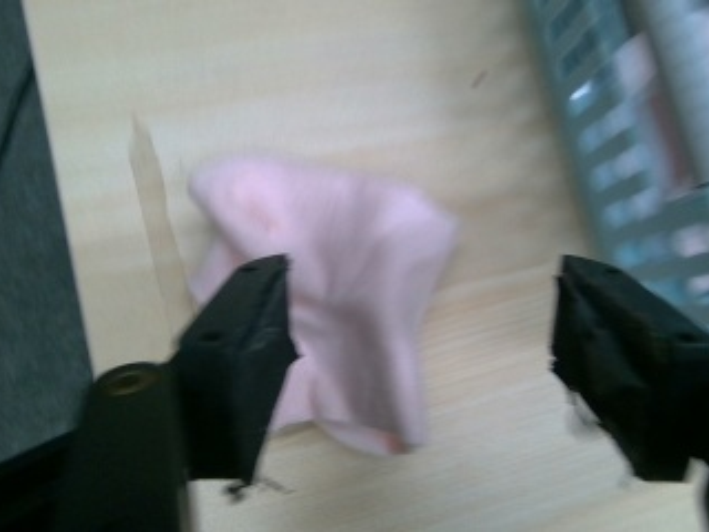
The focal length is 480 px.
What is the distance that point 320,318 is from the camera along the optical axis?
0.538 feet

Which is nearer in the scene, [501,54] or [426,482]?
[426,482]

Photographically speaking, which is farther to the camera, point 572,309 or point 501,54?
point 501,54

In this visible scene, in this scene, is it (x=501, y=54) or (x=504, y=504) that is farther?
(x=501, y=54)

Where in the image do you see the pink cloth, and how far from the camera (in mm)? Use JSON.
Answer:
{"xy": [357, 275], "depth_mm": 161}

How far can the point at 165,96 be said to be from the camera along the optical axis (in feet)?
0.610

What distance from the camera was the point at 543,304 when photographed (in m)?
0.188

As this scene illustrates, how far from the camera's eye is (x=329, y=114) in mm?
190

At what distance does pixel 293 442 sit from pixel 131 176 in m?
0.114

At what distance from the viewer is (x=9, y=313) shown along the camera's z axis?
0.765 meters

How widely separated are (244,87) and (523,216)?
12.1 cm

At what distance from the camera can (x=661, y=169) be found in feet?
0.467

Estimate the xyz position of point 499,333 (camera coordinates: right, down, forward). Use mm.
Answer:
(57, 26, 185)

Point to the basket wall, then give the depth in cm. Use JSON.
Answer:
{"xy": [623, 167], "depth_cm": 15.9}

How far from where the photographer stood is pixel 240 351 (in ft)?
0.238

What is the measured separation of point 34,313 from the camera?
0.767m

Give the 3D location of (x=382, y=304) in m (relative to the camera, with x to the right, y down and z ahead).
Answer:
(0.009, 0.013, 0.160)

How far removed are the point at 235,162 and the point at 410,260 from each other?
0.072 m
